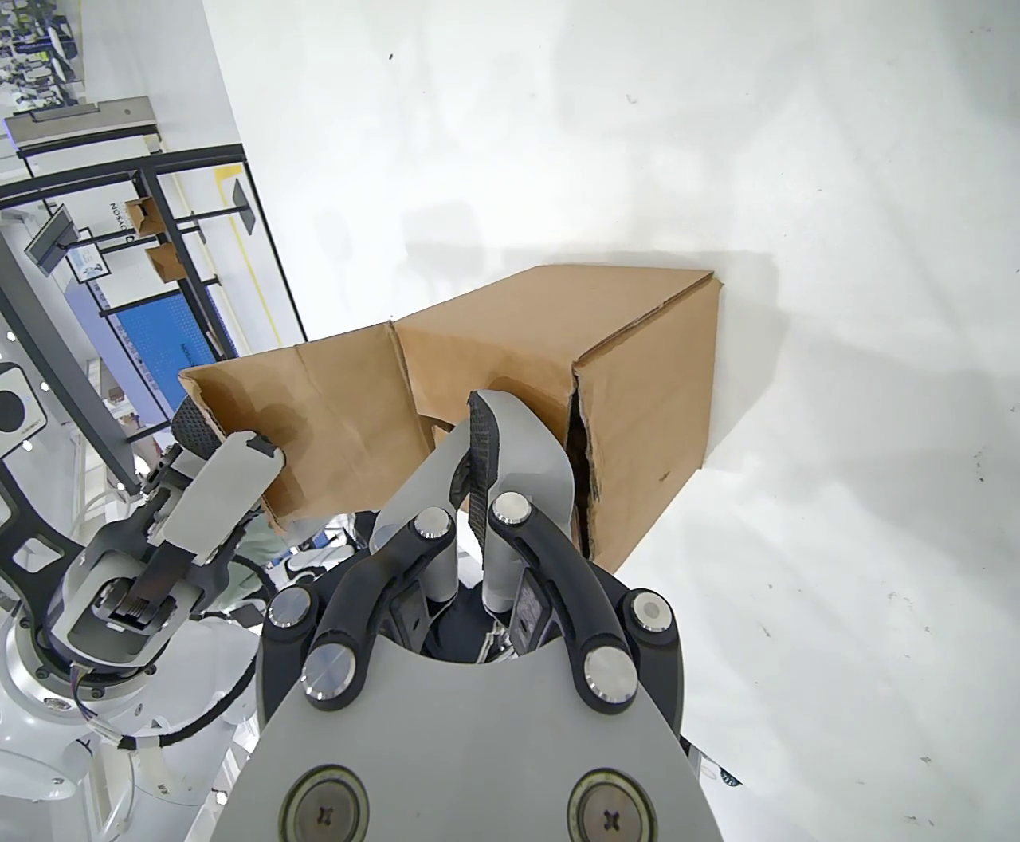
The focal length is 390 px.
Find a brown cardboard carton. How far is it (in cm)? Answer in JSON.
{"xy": [607, 352], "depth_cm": 9.4}
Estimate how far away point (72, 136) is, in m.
2.835
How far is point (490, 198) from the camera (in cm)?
18.2
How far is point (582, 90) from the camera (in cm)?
12.9
